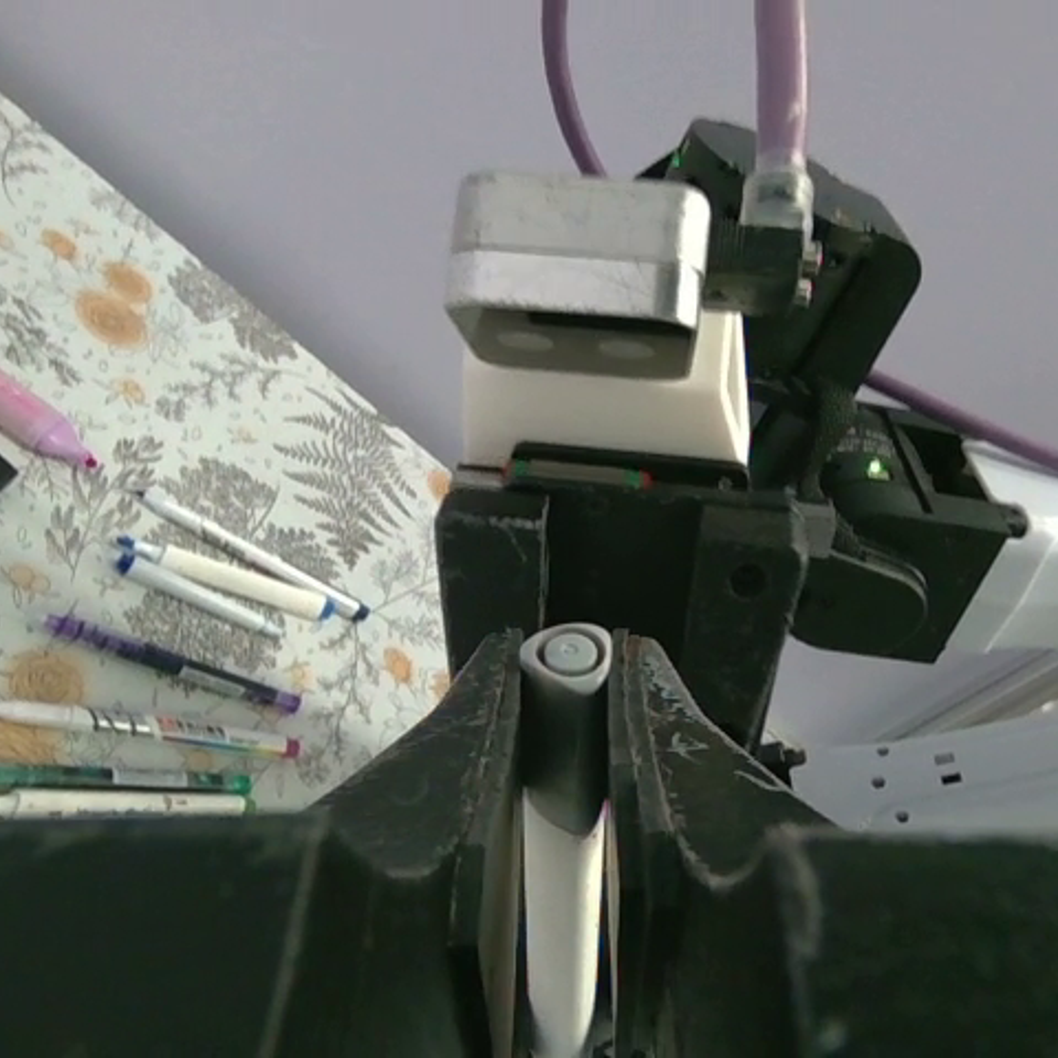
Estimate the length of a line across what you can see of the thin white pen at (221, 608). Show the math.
Real size: about 8.2 cm
Edge pixels: (118, 560), (279, 636)
Size in pixels = sqrt((279 - 118)^2 + (636 - 560)^2) = 178 px
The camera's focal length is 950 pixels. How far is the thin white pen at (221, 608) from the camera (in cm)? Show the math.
Depth = focal length * real size / size in pixels = 950 * 8.2 / 178 = 43.8 cm
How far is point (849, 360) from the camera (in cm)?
25.7
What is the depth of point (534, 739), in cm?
12.5
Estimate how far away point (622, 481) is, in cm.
18.9
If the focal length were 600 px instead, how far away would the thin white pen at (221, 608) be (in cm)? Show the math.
Depth = focal length * real size / size in pixels = 600 * 8.2 / 178 = 27.6 cm
